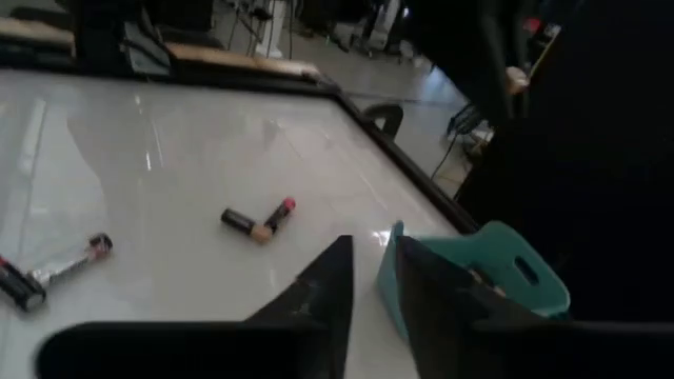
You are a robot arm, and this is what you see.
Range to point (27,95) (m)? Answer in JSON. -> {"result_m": 0.37}
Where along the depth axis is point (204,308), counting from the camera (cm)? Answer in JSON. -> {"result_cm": 25}
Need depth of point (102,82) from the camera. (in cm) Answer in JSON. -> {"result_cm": 44}
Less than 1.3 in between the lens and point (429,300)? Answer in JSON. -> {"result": false}
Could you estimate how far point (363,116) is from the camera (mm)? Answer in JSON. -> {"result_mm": 574}
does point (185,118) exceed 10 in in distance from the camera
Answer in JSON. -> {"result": true}
